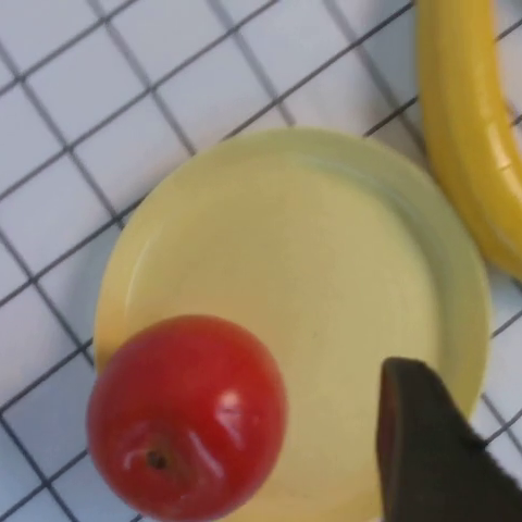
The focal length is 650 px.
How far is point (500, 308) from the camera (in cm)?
34.4
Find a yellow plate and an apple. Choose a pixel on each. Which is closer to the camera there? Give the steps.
Yellow plate: pixel (307, 236), depth ≈ 34.1 cm
Apple: pixel (186, 421), depth ≈ 25.0 cm
Comparison: 25.0 < 34.1
Answer: apple
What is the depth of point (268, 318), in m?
0.34
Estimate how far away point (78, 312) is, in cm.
34.2
